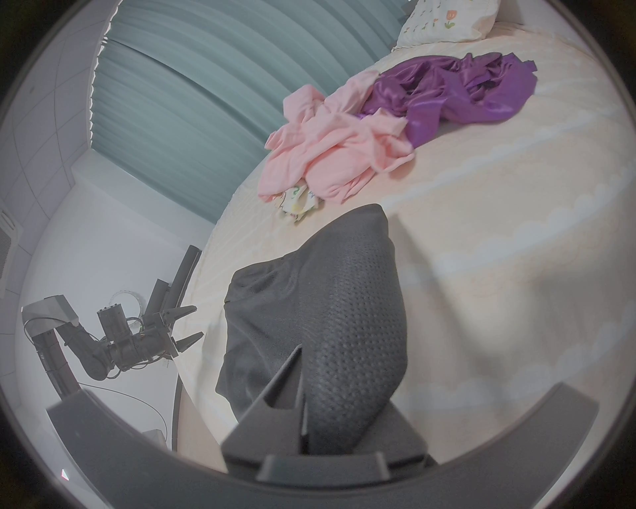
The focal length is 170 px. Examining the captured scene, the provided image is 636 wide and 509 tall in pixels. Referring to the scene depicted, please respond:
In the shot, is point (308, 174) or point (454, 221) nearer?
point (454, 221)

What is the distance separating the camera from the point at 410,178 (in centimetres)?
14.9

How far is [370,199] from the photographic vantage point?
0.575 ft

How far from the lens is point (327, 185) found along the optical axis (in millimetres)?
205

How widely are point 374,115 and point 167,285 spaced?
8.869 ft

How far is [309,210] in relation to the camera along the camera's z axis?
25.3cm

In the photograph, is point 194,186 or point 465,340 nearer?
point 465,340

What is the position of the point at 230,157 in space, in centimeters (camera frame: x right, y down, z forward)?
(-89.7, -100.5, 151.9)

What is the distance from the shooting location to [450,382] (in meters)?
0.065

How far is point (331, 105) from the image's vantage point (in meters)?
0.198

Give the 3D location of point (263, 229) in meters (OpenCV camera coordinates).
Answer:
(-0.118, -0.056, 0.366)

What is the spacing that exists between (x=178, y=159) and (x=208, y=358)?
88.81 inches

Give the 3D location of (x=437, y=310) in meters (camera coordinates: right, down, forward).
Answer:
(0.073, 0.033, 0.089)

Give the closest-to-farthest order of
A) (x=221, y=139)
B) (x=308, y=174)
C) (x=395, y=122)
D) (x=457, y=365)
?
(x=457, y=365) → (x=395, y=122) → (x=308, y=174) → (x=221, y=139)

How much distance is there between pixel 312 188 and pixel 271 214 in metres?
0.180

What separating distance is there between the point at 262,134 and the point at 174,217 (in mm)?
1817

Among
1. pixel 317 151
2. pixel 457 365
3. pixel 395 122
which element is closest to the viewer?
pixel 457 365

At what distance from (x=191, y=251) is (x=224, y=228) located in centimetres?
186.0

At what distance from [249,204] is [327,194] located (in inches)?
20.24

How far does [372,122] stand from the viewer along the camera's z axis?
0.154 meters

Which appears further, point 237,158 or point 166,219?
point 166,219

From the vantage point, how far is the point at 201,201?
2.067 m

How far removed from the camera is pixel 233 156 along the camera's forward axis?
4.941 ft
